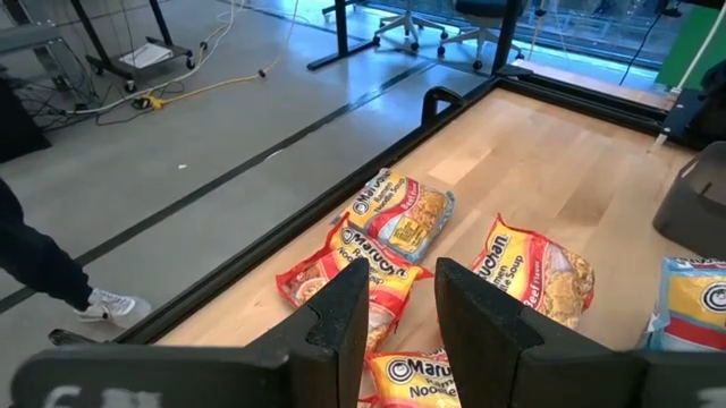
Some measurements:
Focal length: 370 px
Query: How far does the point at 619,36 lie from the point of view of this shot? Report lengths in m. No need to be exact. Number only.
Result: 2.9
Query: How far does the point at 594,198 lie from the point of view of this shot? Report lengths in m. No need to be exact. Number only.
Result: 0.5
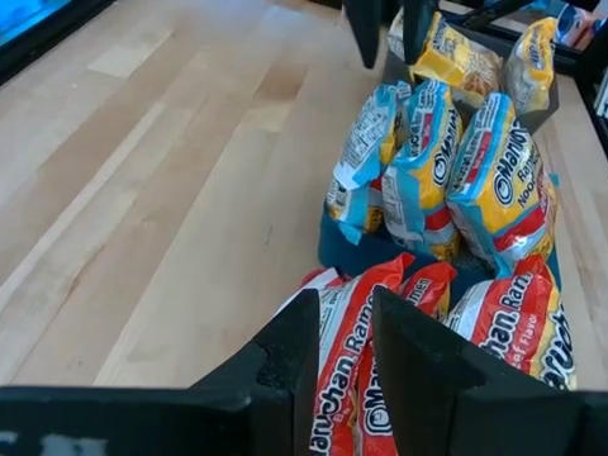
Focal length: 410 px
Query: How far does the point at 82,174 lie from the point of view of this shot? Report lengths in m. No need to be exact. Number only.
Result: 0.4
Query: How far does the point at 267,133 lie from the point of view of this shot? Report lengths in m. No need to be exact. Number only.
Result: 0.5
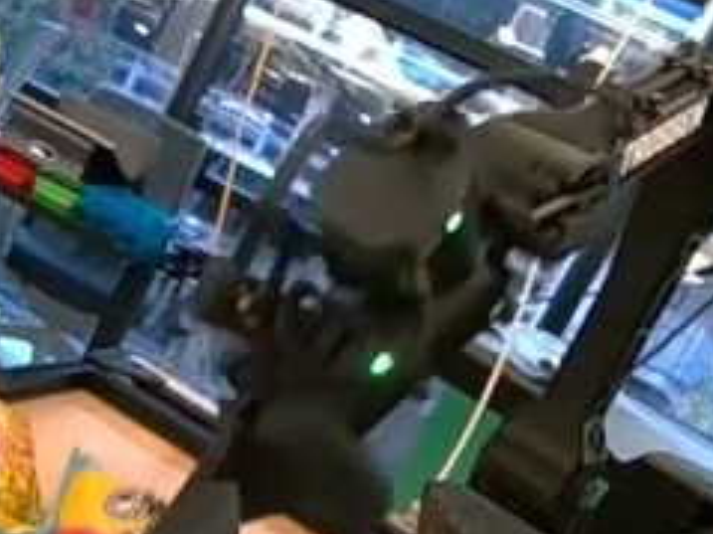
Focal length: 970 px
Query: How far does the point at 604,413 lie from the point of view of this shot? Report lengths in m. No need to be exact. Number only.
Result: 0.7
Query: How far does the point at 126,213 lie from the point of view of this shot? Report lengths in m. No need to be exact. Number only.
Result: 2.2
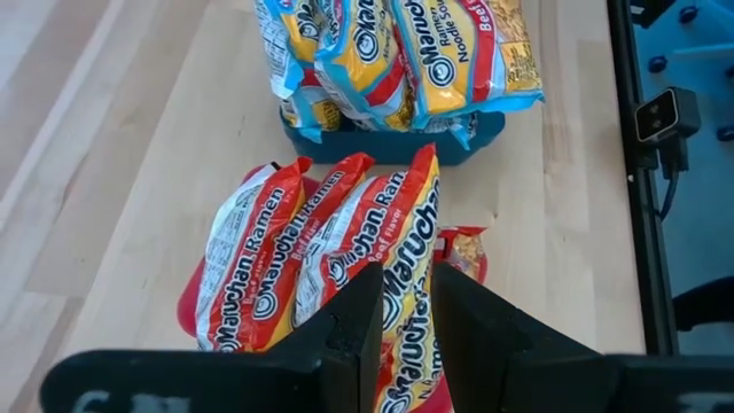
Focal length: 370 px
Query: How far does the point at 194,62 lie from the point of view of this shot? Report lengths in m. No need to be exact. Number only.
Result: 0.4
